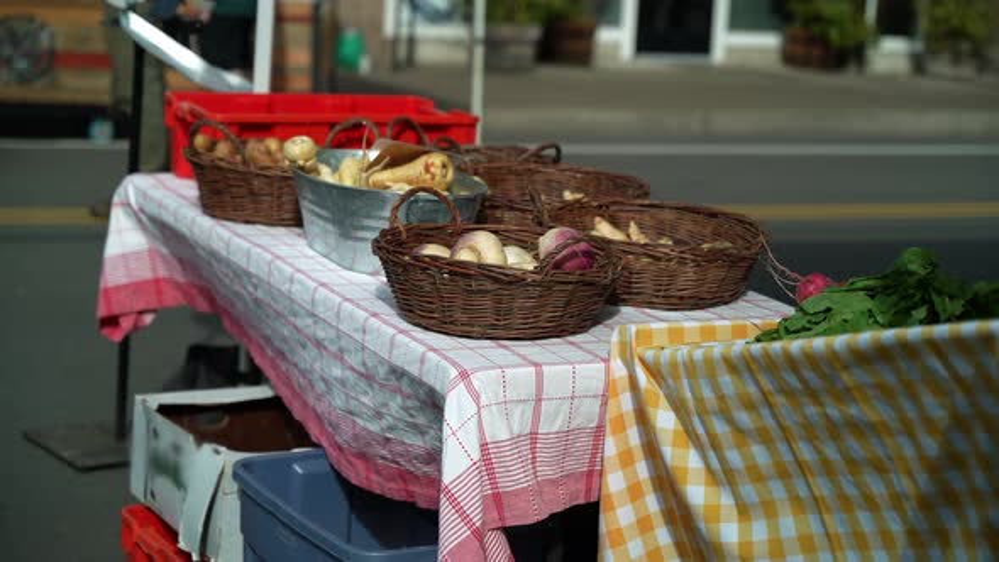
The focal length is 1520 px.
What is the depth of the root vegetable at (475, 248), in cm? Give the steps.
Edges: (452, 248), (506, 257)
True size ≈ 11.1 cm
Size in pixels = √((506 - 452)² + (257 - 248)²) = 55 px
Distance = focal length × true size / size in pixels = 1520 × 11.1 / 55 = 306.8 cm
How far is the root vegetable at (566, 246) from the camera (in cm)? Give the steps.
Edges: (537, 252), (595, 253)
True size ≈ 11.5 cm
Size in pixels = √((595 - 537)² + (253 - 252)²) = 58 px
Distance = focal length × true size / size in pixels = 1520 × 11.5 / 58 = 301.4 cm
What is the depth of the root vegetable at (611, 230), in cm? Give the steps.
Edges: (593, 227), (627, 237)
True size ≈ 8.3 cm
Size in pixels = √((627 - 593)² + (237 - 227)²) = 35 px
Distance = focal length × true size / size in pixels = 1520 × 8.3 / 35 = 360.5 cm
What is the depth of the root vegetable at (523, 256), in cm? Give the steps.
Edges: (504, 255), (537, 262)
True size ≈ 6.8 cm
Size in pixels = √((537 - 504)² + (262 - 255)²) = 34 px
Distance = focal length × true size / size in pixels = 1520 × 6.8 / 34 = 304.0 cm
